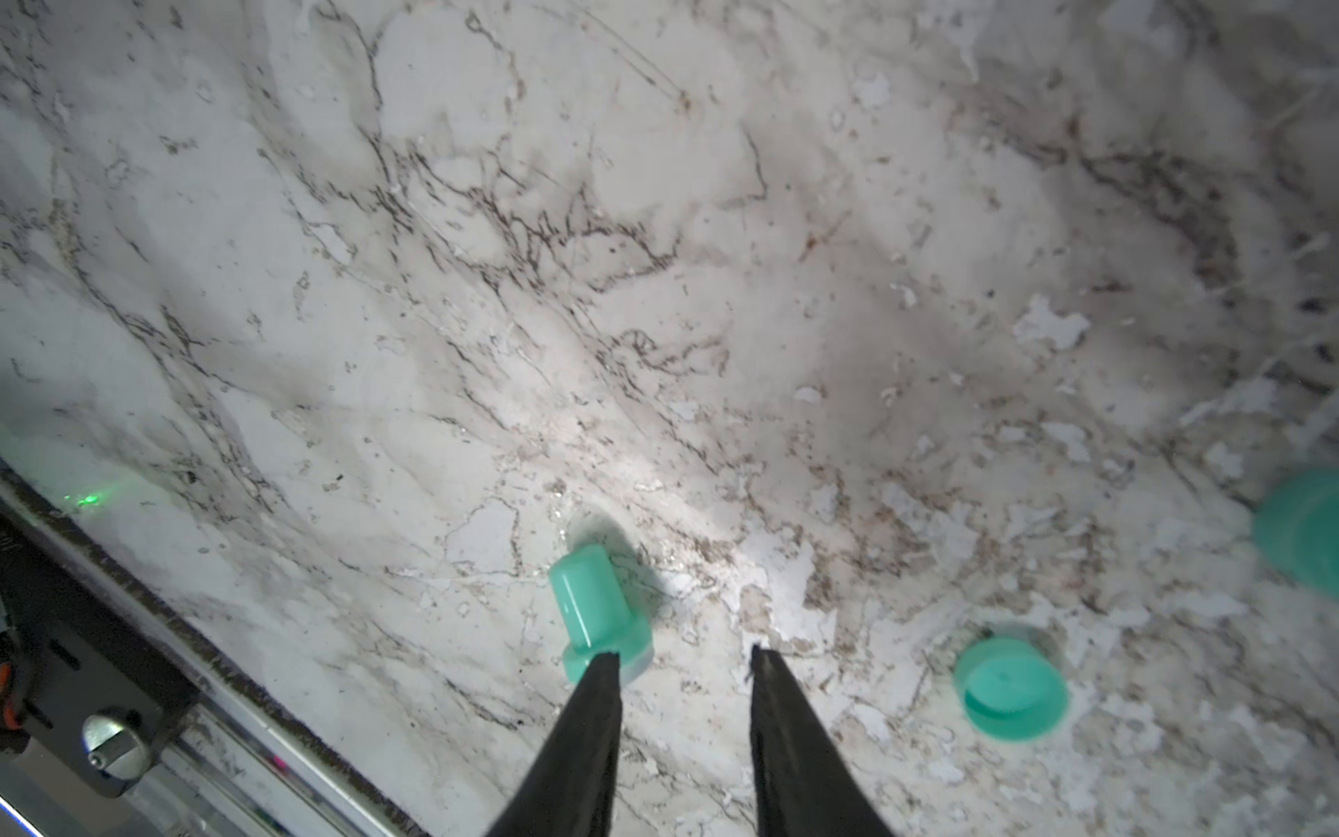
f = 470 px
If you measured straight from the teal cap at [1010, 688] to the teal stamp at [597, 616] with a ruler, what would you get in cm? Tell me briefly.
About 11.6 cm.
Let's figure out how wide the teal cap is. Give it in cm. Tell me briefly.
That'd be about 2.6 cm.
